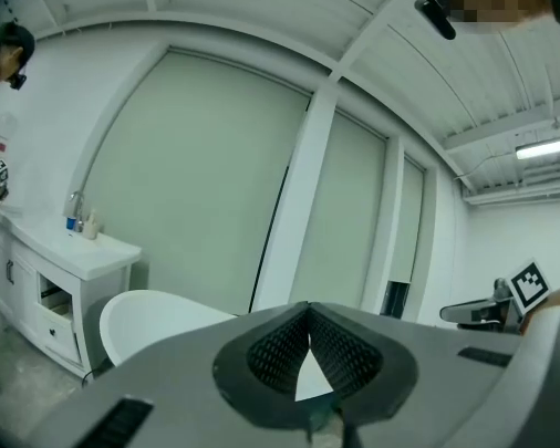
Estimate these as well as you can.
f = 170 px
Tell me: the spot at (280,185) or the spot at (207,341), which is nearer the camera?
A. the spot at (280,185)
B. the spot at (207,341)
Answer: B
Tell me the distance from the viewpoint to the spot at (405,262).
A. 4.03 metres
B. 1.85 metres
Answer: B
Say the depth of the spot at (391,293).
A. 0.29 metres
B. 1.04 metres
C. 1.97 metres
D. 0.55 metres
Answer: C
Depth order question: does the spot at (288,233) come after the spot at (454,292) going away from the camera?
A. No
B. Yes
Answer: A
